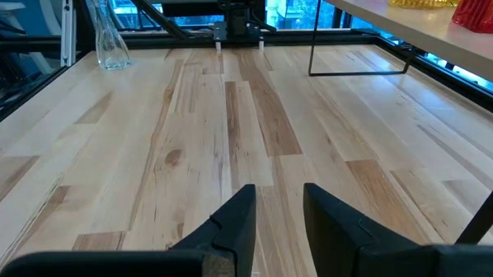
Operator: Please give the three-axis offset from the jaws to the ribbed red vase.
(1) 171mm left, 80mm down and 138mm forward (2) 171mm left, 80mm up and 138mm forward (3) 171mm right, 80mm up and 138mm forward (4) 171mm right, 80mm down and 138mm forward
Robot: (3) 171mm right, 80mm up and 138mm forward
